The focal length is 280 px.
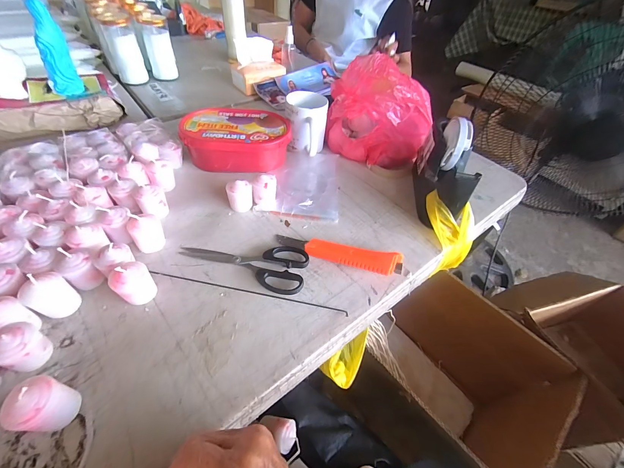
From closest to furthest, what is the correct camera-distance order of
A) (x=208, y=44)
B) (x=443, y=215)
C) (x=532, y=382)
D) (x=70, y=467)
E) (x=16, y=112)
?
(x=70, y=467), (x=443, y=215), (x=16, y=112), (x=532, y=382), (x=208, y=44)

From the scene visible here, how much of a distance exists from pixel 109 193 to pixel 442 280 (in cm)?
65.5

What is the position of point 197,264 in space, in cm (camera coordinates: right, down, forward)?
(-15.4, 4.1, 38.2)

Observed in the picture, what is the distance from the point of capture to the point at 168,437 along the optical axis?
0.855 feet

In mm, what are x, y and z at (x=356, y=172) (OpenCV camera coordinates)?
(86, -119, 550)

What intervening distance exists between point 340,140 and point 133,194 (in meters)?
0.375

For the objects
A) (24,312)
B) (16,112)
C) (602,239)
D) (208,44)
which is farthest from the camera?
(602,239)

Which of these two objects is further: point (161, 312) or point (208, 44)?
point (208, 44)

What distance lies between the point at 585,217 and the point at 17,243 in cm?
245.8

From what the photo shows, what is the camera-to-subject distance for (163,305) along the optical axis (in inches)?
13.33

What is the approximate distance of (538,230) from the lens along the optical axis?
1.612m

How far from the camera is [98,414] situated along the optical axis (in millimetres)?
267

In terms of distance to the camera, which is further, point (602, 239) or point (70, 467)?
point (602, 239)

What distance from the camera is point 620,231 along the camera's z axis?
5.383ft

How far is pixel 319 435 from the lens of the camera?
15.65 inches

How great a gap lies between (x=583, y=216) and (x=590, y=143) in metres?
1.202

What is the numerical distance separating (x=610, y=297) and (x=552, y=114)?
556mm

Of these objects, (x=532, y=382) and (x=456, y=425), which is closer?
(x=532, y=382)

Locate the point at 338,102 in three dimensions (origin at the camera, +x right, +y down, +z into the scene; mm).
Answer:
(53, -268, 580)

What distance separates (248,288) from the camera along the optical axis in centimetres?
35.9

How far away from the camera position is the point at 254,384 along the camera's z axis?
293 millimetres

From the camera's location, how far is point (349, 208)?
1.561ft

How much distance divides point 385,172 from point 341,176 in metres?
0.089
